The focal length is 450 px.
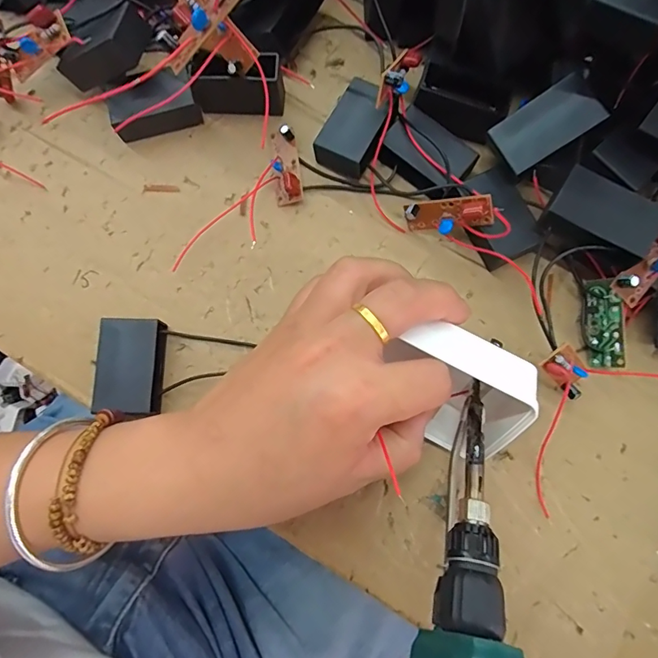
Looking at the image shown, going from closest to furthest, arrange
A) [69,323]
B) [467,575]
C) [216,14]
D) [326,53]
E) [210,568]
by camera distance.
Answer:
[467,575] → [216,14] → [69,323] → [326,53] → [210,568]

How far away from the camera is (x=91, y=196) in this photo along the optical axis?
25.3 cm

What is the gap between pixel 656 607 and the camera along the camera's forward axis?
211 millimetres

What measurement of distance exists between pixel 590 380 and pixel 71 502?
242 millimetres

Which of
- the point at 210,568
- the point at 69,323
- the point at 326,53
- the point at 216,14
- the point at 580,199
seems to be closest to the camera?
the point at 216,14

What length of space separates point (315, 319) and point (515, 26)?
0.592ft

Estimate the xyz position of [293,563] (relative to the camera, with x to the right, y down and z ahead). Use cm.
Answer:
(-3.0, 19.9, 37.9)

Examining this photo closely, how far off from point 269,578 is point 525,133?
1.221 feet

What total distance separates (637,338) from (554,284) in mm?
51

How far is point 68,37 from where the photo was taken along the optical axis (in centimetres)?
23.5

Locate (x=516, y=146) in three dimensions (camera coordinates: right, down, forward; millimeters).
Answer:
(94, -91, 223)

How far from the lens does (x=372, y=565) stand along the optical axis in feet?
0.71

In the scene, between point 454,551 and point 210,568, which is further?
point 210,568

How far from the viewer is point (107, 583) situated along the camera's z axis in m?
0.30

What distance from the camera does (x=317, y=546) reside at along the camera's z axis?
0.716 feet

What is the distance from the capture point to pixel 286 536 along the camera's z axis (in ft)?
0.71

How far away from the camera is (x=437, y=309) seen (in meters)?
0.18

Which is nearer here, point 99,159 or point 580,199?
point 580,199

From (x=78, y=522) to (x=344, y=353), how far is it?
4.71 inches

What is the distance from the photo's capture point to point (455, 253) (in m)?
0.24

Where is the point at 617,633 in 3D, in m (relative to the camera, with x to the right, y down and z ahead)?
(0.133, 0.141, 0.208)

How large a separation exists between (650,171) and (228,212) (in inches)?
8.40

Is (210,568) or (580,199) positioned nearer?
(580,199)
